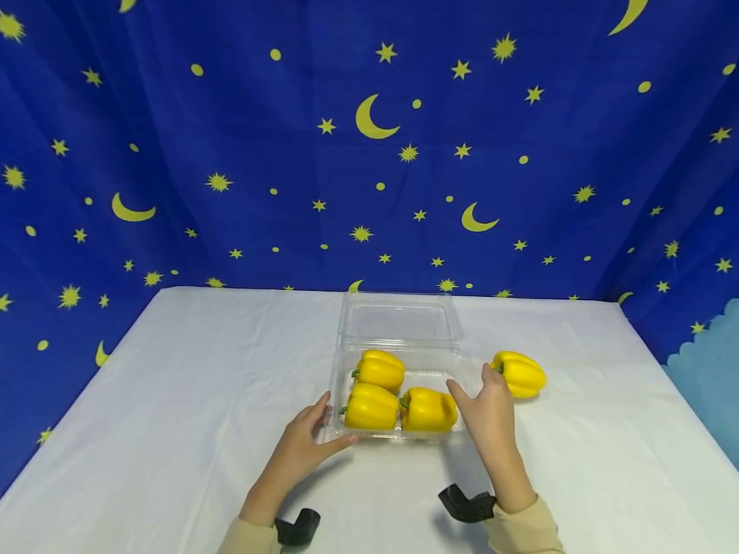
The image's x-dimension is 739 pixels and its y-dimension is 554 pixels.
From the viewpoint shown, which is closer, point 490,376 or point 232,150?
point 490,376

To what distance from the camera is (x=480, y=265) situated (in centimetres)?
75.5

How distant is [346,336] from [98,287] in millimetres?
431

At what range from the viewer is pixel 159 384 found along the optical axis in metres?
0.61

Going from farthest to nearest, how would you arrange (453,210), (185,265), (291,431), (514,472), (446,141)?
(185,265), (453,210), (446,141), (291,431), (514,472)

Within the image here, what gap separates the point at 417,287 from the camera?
797 mm

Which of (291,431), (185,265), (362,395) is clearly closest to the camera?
(291,431)

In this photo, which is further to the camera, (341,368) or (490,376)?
(341,368)

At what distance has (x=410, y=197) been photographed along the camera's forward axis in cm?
66.0

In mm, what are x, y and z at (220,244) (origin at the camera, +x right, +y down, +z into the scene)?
(-293, -71, 715)

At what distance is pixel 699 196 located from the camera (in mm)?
645

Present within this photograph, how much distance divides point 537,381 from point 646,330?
0.33 meters

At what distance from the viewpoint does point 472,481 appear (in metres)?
0.50

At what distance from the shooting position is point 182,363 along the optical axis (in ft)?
2.12

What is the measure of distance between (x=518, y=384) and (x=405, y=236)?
350mm

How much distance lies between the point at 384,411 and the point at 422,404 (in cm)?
5.6

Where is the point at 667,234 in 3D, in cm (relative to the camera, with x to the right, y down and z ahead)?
(57.5, -9.2, 70.1)

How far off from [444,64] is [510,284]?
0.49 meters

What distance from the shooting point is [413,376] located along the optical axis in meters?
0.63

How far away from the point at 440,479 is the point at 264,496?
240 millimetres

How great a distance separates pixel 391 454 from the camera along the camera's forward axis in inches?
20.93

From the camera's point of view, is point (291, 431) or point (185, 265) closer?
point (291, 431)

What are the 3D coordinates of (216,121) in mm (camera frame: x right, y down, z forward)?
(-229, -260, 546)
